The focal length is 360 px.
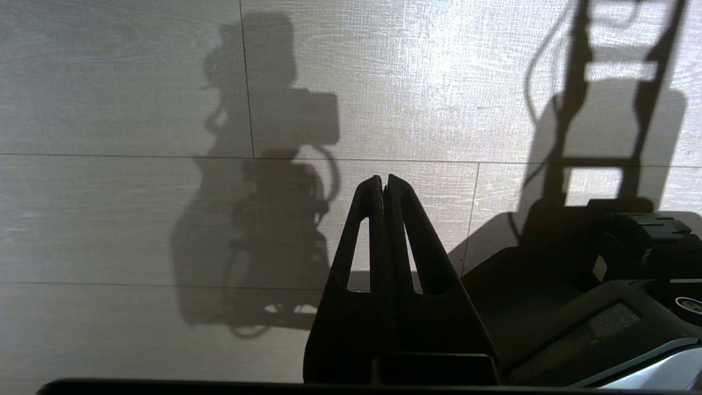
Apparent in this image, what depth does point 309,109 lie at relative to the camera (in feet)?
1.400

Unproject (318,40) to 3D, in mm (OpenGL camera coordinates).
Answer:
(-38, 178, -398)

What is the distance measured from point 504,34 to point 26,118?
581 millimetres

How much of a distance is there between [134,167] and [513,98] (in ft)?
1.565

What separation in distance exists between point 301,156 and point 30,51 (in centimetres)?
33.1

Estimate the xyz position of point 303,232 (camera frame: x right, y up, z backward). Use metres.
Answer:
(-0.067, -0.043, -0.487)

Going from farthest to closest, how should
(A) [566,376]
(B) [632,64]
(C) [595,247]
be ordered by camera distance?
(C) [595,247], (B) [632,64], (A) [566,376]

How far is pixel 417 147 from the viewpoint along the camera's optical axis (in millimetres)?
442

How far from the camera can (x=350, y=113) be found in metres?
0.428

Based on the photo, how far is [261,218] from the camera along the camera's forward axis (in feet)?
1.578

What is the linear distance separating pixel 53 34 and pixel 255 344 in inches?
19.00

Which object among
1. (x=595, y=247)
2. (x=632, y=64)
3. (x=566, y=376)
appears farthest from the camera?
(x=595, y=247)

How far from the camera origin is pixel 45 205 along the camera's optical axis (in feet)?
1.590

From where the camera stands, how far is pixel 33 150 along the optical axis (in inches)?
17.92

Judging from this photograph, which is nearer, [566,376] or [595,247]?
[566,376]

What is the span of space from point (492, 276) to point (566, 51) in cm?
29.7

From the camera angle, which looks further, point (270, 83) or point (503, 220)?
point (503, 220)

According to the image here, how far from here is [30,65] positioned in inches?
16.36

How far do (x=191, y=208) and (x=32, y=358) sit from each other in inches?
16.94

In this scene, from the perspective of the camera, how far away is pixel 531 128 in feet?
1.408

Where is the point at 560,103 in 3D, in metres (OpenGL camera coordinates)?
(0.243, 0.113, -0.418)

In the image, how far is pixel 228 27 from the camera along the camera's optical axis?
0.395 m
